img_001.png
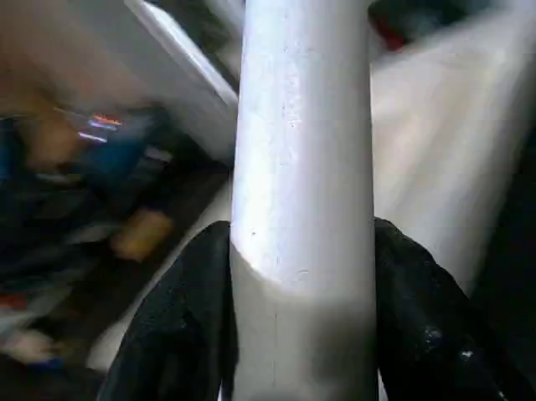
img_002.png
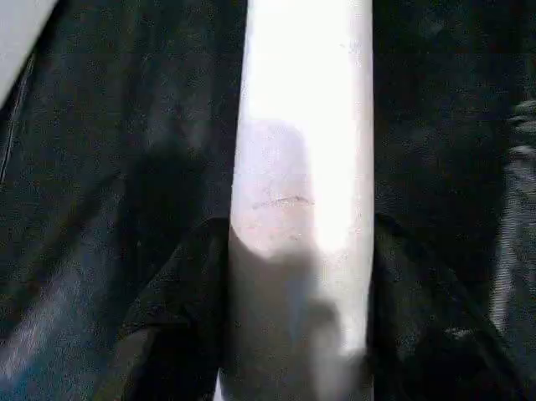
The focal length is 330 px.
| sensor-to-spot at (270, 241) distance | 8 centimetres |
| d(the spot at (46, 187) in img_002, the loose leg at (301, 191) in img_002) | 12 centimetres |
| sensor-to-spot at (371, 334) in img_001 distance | 7 centimetres |
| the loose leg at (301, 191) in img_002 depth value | 8 centimetres |
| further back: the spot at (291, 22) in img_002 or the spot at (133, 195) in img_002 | the spot at (133, 195) in img_002 |
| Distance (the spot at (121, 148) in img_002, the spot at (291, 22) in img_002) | 9 centimetres |
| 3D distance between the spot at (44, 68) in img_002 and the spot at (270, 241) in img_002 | 15 centimetres |
